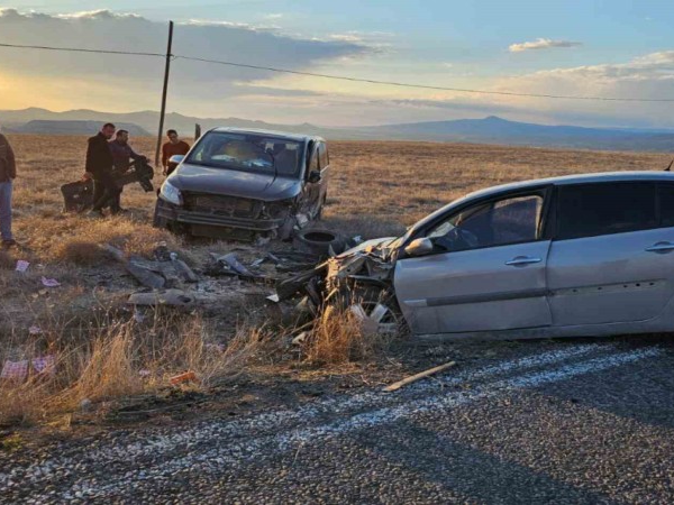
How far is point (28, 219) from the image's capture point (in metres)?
12.4

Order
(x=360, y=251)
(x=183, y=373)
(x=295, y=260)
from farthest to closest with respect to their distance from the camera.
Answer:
1. (x=295, y=260)
2. (x=360, y=251)
3. (x=183, y=373)

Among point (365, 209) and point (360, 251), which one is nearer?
point (360, 251)

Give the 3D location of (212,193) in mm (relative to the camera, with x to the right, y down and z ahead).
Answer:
(-1789, -851, 9885)

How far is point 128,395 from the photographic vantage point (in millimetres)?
4110

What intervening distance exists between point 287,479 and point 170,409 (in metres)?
1.14

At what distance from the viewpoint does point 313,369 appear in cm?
484

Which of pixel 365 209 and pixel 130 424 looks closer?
pixel 130 424

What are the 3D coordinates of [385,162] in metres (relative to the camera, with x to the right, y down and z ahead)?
(3.05, -5.63, 42.30)

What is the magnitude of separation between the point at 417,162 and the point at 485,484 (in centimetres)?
4154

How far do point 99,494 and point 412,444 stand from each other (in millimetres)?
1470

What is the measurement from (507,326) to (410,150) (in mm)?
60633

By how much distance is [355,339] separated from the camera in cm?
512

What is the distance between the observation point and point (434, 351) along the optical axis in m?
5.06

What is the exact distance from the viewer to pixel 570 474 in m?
3.10

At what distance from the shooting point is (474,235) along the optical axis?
540 centimetres

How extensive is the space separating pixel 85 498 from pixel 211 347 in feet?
8.12

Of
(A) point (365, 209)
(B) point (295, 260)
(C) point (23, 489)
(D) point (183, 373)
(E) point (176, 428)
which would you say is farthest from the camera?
(A) point (365, 209)

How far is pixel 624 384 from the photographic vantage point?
4259 millimetres

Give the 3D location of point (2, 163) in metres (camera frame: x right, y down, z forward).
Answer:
(-4.49, -1.20, 9.31)

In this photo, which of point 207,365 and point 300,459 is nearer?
point 300,459

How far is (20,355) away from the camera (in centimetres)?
557

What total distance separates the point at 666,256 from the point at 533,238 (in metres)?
0.94
